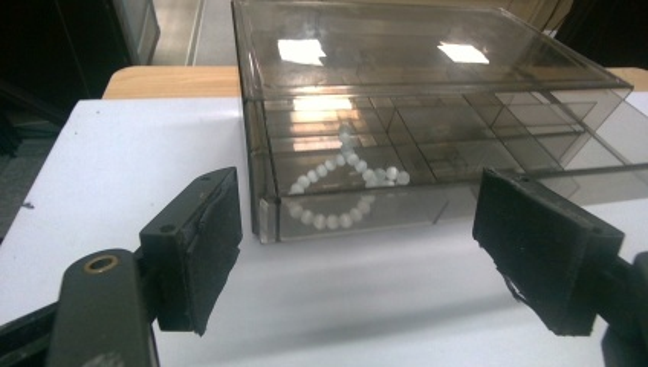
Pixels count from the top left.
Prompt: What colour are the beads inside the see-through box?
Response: White

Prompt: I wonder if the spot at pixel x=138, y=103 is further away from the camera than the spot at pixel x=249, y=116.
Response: Yes

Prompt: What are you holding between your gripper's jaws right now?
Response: Nothing, the jaws are empty

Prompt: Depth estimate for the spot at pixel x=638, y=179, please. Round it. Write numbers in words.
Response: Sixteen centimetres

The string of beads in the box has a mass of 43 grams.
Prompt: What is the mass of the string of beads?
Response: The string of beads has a mass of 43 grams.

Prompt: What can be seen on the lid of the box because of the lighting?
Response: Bright reflections of lights

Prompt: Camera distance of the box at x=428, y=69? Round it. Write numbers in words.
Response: Nineteen centimetres

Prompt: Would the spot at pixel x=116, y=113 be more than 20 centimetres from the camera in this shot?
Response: Yes

